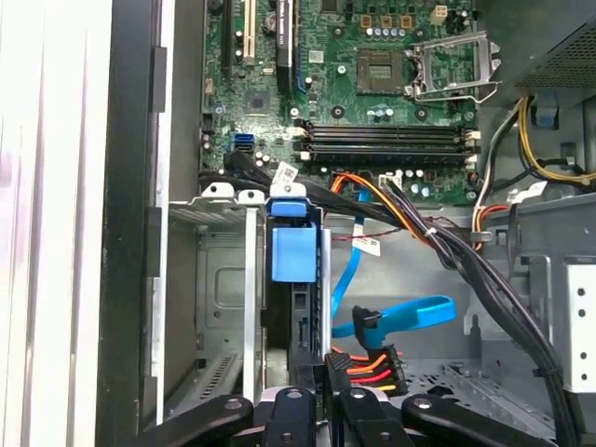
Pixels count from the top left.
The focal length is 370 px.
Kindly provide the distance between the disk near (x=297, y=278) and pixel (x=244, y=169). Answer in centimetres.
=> Looks like 12.1cm.
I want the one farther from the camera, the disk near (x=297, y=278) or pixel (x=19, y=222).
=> Pixel (x=19, y=222) is the more distant one.
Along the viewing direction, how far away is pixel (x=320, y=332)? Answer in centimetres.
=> It's roughly 18.7cm from the lens.
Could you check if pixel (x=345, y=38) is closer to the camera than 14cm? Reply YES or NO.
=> NO
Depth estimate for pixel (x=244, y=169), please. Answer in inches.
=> That's 10.6in.
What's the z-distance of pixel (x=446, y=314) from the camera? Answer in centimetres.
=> Looks like 17.4cm.
